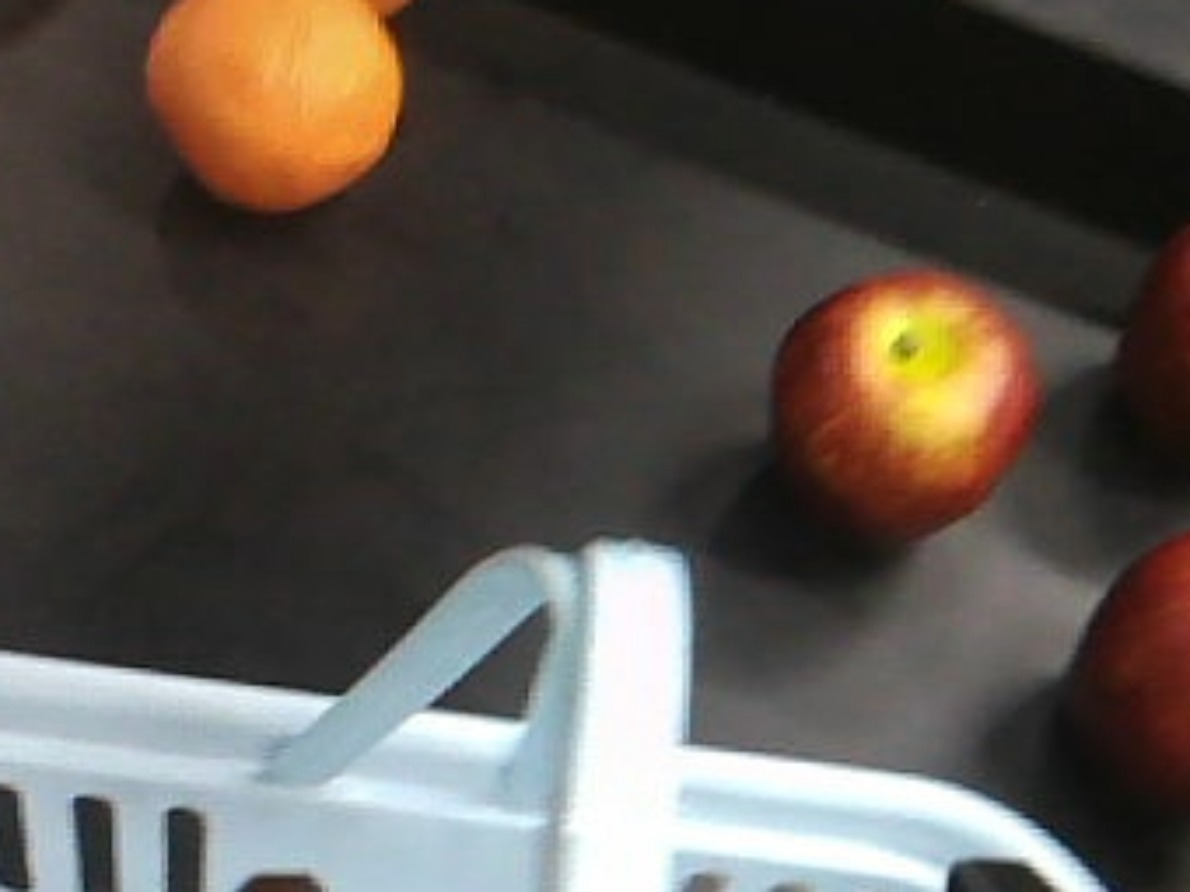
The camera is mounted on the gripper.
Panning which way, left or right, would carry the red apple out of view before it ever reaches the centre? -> left
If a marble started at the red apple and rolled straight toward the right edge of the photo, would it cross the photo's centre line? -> no
